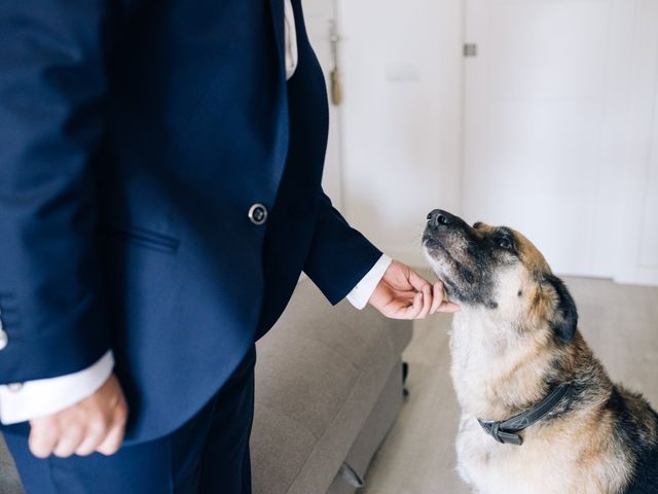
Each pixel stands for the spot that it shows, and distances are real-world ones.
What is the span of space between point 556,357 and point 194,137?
1018 mm

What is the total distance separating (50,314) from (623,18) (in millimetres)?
3246

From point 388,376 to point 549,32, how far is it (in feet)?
7.13

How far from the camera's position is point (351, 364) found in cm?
171

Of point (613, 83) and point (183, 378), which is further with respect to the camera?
point (613, 83)

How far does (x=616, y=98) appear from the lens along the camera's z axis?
3.20 metres

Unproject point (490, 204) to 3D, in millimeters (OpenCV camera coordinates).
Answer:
(927, -244, 3586)

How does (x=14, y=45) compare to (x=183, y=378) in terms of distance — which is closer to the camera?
(x=14, y=45)

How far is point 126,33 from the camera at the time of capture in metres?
0.62

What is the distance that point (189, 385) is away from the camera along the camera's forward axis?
2.19 feet

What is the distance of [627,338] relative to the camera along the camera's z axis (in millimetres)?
2840

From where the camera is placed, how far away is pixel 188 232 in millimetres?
644

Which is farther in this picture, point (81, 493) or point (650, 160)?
point (650, 160)

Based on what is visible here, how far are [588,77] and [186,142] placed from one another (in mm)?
3036

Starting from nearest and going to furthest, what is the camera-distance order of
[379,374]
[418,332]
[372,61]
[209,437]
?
[209,437] < [379,374] < [418,332] < [372,61]

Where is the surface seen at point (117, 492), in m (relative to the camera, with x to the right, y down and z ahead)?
(-0.23, 0.26, 0.67)

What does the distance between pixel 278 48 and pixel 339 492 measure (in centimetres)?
134

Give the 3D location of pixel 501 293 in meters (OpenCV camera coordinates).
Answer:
(0.39, 0.11, 1.43)

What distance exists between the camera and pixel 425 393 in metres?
2.44

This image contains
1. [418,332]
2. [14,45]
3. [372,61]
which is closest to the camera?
[14,45]

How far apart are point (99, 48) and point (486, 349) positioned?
44.2 inches

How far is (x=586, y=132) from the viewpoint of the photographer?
3295 mm

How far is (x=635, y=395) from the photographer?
4.83ft
